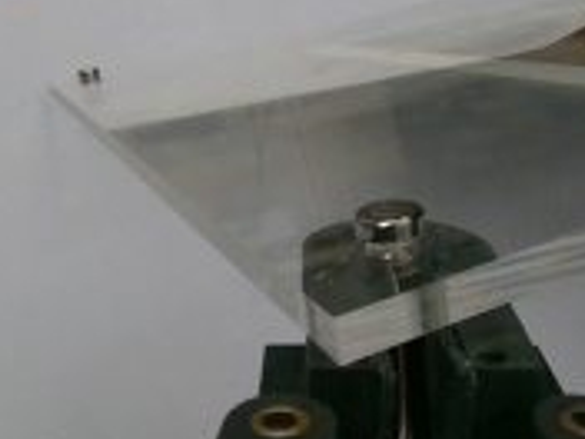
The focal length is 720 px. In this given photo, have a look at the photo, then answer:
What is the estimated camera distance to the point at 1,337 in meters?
0.192

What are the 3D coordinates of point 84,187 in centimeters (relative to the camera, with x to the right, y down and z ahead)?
(-6.8, -1.0, 24.0)

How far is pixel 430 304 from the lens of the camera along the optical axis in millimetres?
77

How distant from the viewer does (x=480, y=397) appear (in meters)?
0.075

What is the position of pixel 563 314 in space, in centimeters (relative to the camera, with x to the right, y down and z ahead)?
(7.6, 2.7, 19.9)

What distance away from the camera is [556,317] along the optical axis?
0.197 m

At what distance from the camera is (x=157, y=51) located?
0.307 m

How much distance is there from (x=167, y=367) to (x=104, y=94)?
134 mm

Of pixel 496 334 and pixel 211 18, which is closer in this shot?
pixel 496 334

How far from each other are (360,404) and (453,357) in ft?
0.038

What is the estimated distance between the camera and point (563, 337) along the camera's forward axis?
7.58 inches

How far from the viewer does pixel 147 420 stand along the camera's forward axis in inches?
6.83

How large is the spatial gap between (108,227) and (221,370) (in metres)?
0.067

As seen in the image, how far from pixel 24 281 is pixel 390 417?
6.05 inches

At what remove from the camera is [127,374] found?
184 mm

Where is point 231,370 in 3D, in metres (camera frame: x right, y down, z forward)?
(-0.016, 0.039, 0.184)

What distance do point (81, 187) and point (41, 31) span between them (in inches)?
4.46

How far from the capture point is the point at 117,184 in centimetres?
24.1
